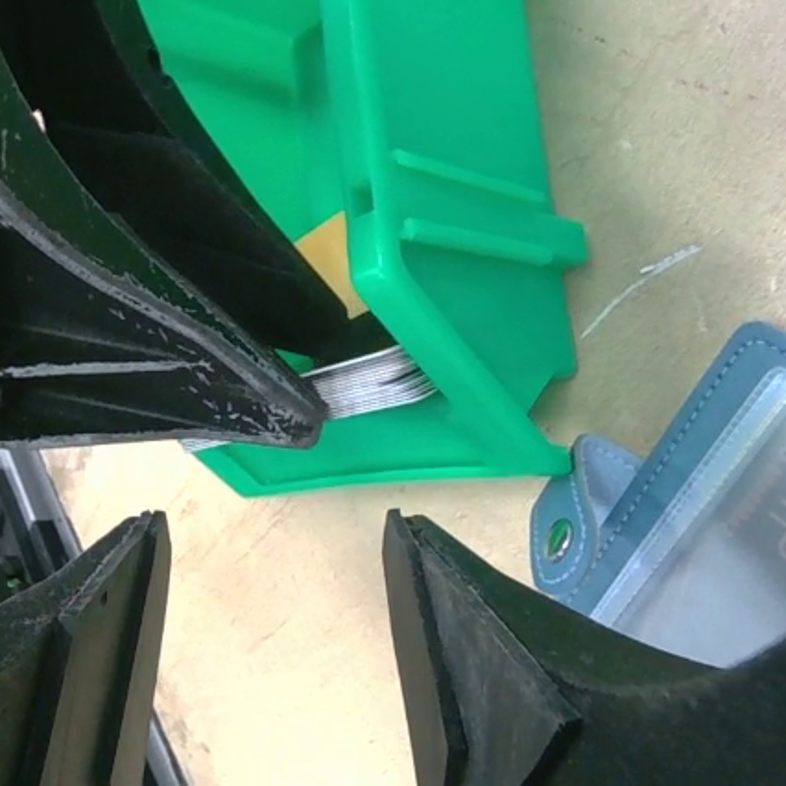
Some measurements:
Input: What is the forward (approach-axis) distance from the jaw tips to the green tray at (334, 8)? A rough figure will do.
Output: Around 87 mm.
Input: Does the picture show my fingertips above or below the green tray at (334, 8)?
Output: Below.
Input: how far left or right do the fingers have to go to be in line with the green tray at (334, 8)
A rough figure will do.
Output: 12 mm right.
